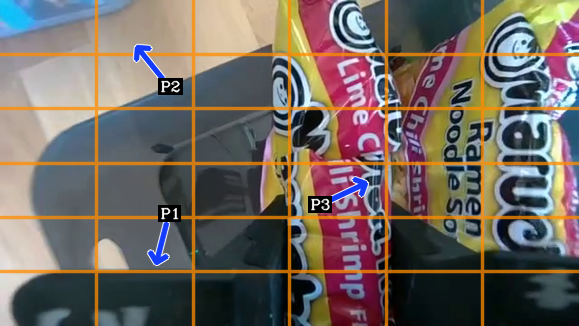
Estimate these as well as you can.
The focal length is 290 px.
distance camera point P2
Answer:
0.180 m
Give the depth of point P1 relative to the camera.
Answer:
0.180 m
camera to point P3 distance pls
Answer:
0.073 m
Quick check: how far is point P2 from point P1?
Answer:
0.133 m
